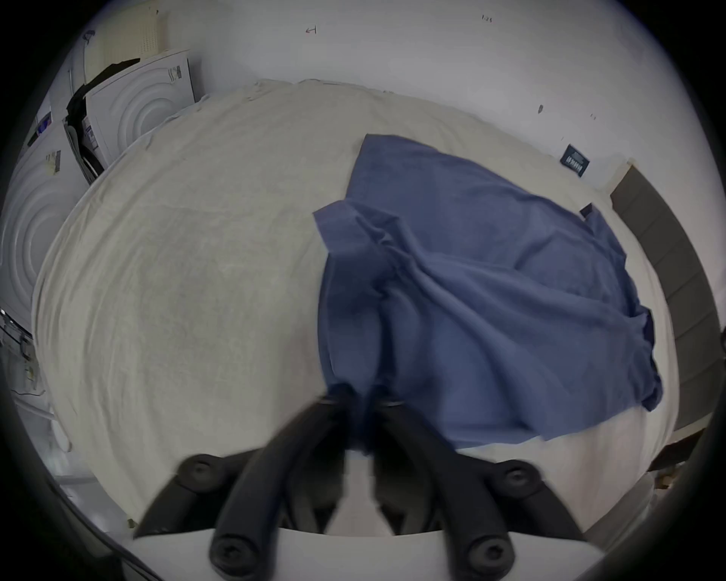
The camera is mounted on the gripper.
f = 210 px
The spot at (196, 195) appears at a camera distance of 172 millimeters.
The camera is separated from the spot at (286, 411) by 103 millimeters.
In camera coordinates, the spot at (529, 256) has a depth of 199 millimeters.
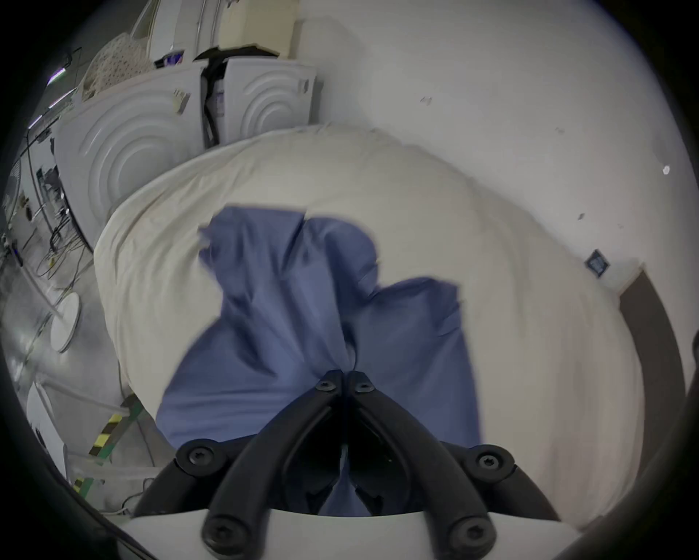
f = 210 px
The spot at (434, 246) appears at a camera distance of 323 millimeters.
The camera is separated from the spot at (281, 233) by 245 millimeters.
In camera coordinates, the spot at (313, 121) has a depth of 1061 millimeters.
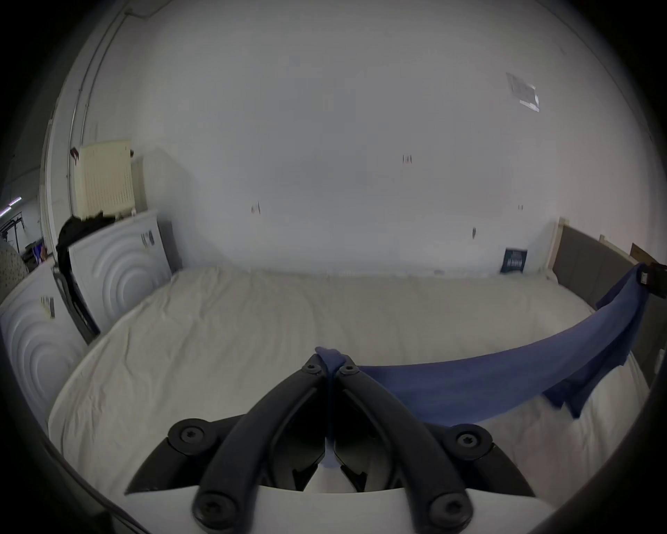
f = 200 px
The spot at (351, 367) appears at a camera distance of 93 millimeters.
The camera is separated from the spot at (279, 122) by 643 millimeters.
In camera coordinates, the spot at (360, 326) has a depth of 488 millimeters.
